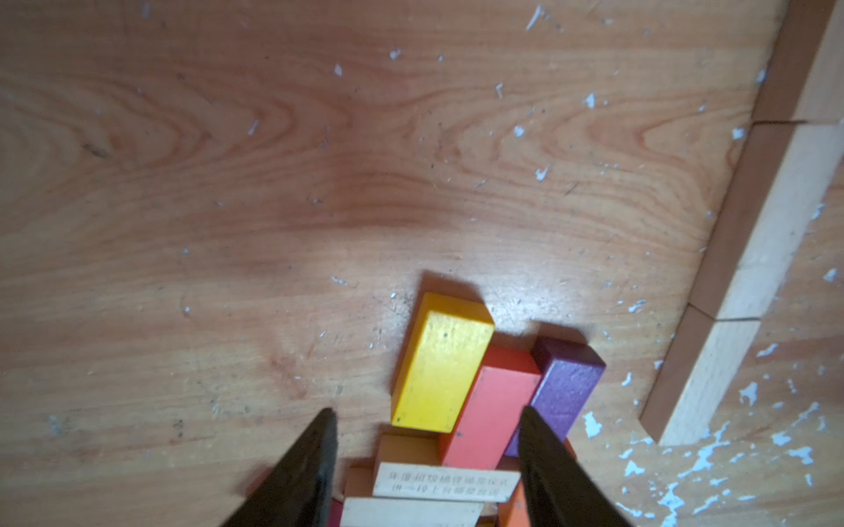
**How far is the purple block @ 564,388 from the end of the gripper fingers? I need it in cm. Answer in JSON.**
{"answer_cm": 7.5}

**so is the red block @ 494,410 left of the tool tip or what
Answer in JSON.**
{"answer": false}

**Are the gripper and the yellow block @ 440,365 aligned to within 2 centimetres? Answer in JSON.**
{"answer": true}

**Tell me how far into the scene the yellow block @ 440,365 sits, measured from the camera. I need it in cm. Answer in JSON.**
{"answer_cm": 12.4}

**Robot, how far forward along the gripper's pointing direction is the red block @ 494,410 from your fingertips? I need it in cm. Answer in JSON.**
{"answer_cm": 2.9}

